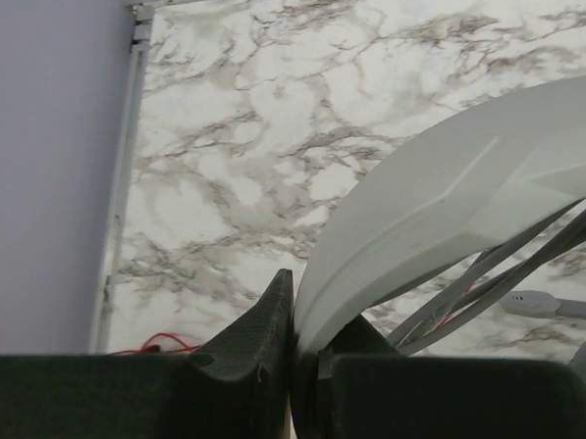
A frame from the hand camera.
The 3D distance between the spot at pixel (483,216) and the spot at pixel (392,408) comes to 0.046m.
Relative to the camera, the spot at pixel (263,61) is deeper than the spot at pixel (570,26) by 0.113m.
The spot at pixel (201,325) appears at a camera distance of 0.485m.
